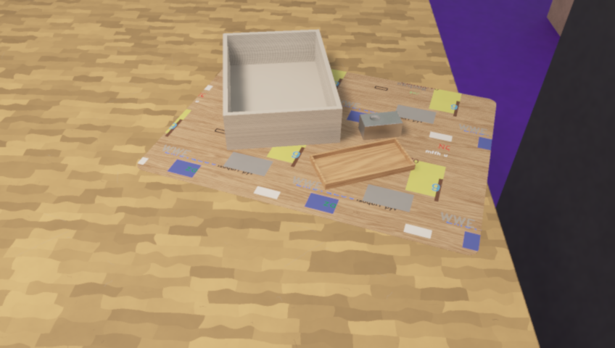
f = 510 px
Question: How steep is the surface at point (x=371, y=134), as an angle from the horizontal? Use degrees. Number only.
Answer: 90

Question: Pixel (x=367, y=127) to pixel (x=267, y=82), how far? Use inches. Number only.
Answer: 9

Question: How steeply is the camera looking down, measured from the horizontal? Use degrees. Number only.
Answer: 42

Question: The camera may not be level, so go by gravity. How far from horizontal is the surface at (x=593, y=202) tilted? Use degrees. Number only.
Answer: 90

